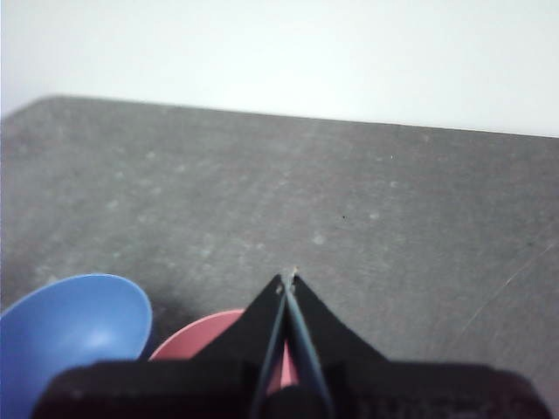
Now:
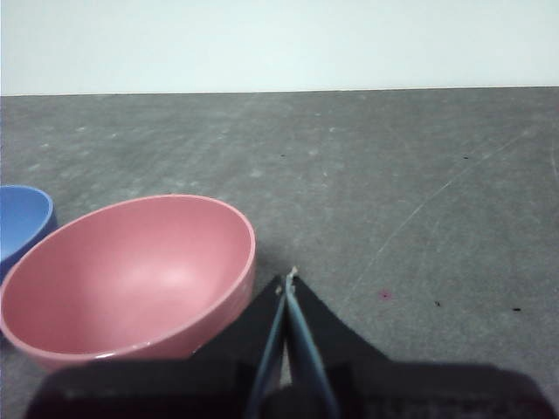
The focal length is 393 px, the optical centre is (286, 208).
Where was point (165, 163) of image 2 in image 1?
[232, 214]
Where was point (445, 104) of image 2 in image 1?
[513, 159]
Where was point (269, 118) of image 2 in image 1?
[330, 159]
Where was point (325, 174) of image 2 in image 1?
[386, 249]
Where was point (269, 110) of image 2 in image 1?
[329, 147]
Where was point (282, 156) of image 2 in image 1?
[344, 218]
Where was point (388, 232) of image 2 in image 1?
[447, 339]
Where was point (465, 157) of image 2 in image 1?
[529, 244]
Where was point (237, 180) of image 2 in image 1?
[301, 246]
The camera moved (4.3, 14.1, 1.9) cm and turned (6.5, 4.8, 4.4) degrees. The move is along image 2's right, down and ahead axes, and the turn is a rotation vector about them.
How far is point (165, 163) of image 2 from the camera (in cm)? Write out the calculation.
Same point in image 1: (232, 214)
Lens distortion: small
Corrected for the turn = (232, 214) rotated by (-6.5, -4.8, -4.4) degrees = (200, 265)
Disparity in y = 265 - 163 = 102 px
Pixels from centre = 265 - 208 = 57 px
Depth = (focal length * move down - pixels from centre * move ahead) / disparity = (393 * 14.1 - 57 * 1.9) / 102 = (5541.3 - 108.3) / 102 = 5433 / 102 = 53.3 cm
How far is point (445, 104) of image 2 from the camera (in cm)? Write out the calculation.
Same point in image 1: (513, 159)
Lens distortion: small
Corrected for the turn = (513, 159) rotated by (-6.5, -4.8, -4.4) degrees = (467, 190)
Disparity in y = 190 - 104 = 86 px
Pixels from centre = 190 - 208 = -18 px
Depth = (focal length * move down - pixels from centre * move ahead) / disparity = (393 * 14.1 - (-18) * 1.9) / 86 = (5541.3 - (-34.2)) / 86 = 5575.5 / 86 = 64.8 cm
